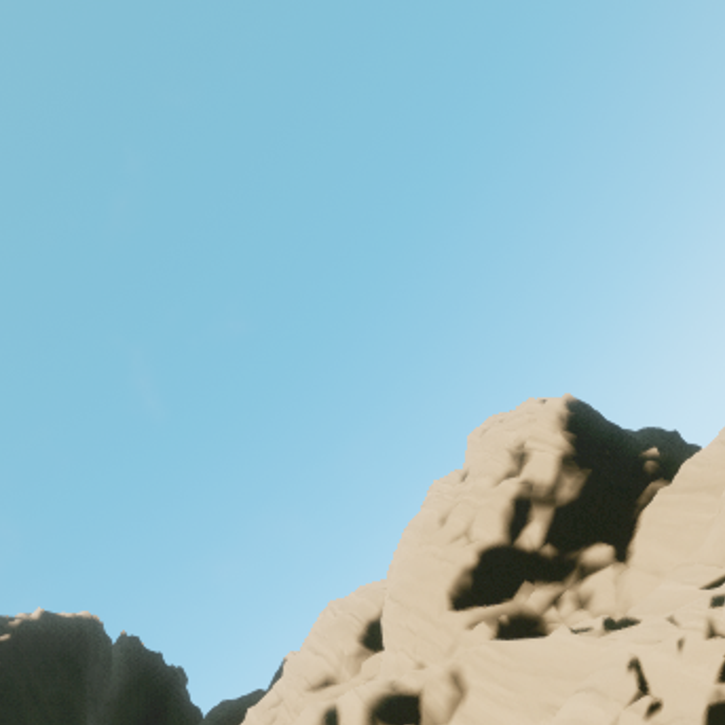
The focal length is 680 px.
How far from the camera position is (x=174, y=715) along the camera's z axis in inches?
2318

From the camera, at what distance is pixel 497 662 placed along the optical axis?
834 inches

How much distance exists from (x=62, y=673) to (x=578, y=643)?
47547 mm

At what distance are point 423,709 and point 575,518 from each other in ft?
35.3

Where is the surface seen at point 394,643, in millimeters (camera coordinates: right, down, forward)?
(1218, 11438, 26188)

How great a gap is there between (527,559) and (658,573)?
184 inches

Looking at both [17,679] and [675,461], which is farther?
[17,679]

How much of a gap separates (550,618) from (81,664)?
1862 inches

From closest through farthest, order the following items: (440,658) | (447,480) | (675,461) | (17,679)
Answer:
(440,658) < (675,461) < (447,480) < (17,679)

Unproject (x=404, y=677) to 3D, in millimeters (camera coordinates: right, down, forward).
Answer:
(1443, 11142, 22681)

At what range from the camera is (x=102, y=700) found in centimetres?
5855

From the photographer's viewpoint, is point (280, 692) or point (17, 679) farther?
point (17, 679)

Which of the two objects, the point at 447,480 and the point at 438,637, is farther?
the point at 447,480

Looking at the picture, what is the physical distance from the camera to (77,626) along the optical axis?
56505 millimetres

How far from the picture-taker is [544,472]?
30.2 meters

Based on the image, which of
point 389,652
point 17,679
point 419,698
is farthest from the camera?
point 17,679

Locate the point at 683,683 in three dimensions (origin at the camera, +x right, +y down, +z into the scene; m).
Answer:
(6.77, 6.99, 14.69)

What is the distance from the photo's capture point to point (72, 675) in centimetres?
5090

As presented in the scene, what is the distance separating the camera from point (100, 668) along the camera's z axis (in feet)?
194

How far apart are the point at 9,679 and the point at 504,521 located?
41554 millimetres

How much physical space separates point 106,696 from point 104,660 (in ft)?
12.1

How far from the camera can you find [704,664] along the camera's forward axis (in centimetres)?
1464

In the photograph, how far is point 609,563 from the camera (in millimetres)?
26127
